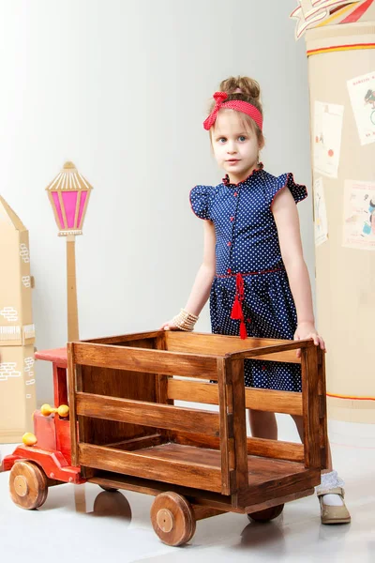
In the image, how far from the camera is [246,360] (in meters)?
2.26

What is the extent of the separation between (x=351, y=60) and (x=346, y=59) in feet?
0.06

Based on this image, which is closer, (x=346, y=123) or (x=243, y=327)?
(x=243, y=327)

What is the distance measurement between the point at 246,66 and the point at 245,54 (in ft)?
0.14

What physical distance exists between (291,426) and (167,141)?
3.96 feet

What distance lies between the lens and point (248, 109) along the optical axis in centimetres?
225

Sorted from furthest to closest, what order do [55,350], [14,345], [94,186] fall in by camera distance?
[94,186] > [14,345] > [55,350]

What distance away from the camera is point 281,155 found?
12.4 feet

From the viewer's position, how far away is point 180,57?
355cm

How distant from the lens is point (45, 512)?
2275 mm

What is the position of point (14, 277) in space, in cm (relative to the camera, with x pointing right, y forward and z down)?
(-54, 291, -1)

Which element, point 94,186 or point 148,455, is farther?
point 94,186

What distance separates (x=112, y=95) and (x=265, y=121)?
669mm

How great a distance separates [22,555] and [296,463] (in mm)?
635

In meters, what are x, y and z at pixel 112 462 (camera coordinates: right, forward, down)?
(-0.17, 2.09, 0.41)

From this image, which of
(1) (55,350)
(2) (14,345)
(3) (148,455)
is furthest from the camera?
(2) (14,345)

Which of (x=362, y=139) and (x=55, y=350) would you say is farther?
(x=362, y=139)

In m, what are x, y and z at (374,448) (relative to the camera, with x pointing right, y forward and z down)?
(0.57, 2.82, 0.51)

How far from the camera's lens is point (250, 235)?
2.24m

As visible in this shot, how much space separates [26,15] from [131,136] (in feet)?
1.89

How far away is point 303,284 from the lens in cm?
218

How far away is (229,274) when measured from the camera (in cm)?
228

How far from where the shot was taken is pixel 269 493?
1927 millimetres
